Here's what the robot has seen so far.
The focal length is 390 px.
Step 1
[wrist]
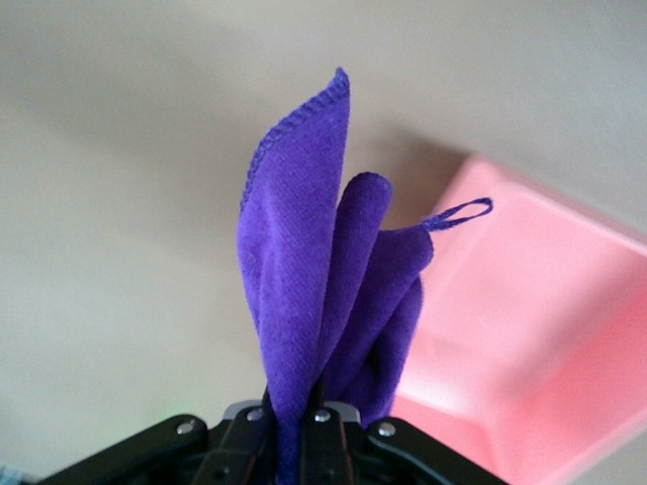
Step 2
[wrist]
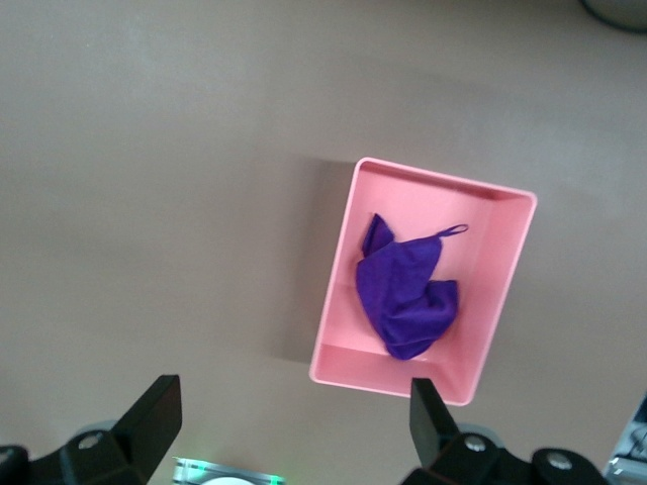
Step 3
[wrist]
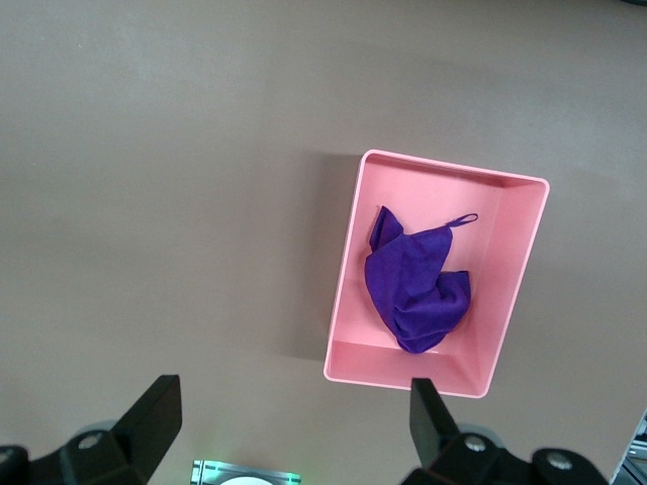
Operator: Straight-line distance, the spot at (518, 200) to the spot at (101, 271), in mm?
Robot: 627 millimetres.
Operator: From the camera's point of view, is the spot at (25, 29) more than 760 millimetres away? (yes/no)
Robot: No.
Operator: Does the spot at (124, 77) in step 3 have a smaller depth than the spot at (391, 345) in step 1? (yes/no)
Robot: No.
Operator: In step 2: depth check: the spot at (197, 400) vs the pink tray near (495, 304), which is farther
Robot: The spot at (197, 400).
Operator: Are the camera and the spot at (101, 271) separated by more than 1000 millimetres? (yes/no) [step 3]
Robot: No.
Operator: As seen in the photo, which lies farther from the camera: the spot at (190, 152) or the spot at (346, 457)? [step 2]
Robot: The spot at (346, 457).
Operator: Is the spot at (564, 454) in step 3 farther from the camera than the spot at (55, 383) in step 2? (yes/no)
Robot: No.
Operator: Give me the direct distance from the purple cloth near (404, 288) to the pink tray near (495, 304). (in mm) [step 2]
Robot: 133 millimetres.
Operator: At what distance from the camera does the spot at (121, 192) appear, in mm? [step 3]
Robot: 570 millimetres.
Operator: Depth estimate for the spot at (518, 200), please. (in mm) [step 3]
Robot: 547 millimetres.
